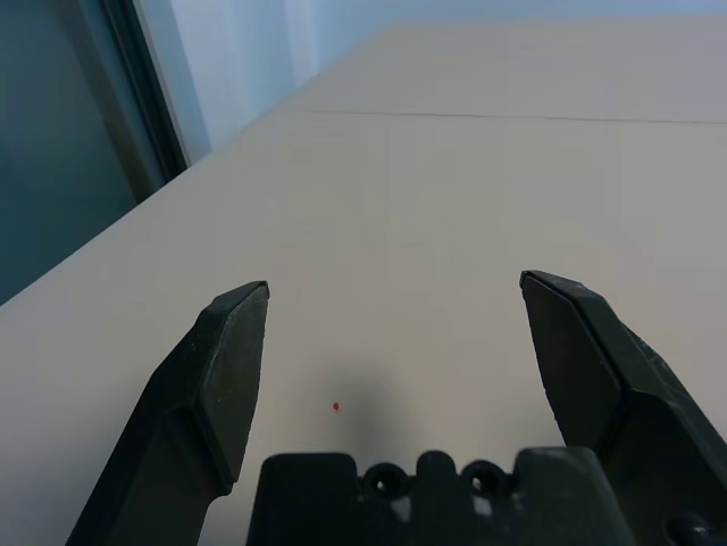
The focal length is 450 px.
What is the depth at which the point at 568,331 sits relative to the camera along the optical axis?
101mm

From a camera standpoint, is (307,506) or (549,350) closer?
(307,506)

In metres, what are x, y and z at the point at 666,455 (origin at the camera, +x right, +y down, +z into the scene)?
(0.051, 0.030, 0.075)

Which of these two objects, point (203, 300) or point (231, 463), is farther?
point (203, 300)

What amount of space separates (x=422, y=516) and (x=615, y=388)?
0.05 meters

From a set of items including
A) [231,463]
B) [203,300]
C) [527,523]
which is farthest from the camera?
[203,300]

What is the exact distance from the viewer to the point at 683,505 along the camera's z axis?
7.1 centimetres

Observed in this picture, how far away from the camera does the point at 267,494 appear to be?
0.203 ft

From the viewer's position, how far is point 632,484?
0.08m

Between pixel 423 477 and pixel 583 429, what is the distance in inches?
1.79

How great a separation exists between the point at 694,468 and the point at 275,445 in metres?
0.15

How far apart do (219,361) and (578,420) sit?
0.07 m

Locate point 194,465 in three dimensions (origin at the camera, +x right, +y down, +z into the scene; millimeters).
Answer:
(-32, 36, 84)

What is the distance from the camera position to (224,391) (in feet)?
0.29

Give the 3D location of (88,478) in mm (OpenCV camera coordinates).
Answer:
(-107, 79, 173)

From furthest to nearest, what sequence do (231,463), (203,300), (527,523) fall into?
(203,300) > (231,463) > (527,523)

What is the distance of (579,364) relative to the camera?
0.309ft

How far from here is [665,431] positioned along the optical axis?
2.98 inches

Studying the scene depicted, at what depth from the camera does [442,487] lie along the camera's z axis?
6.2 centimetres

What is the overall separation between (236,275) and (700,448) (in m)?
0.25

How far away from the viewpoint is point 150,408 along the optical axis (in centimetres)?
7.7

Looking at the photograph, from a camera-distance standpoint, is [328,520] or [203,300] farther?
[203,300]

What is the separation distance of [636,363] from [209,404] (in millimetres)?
81
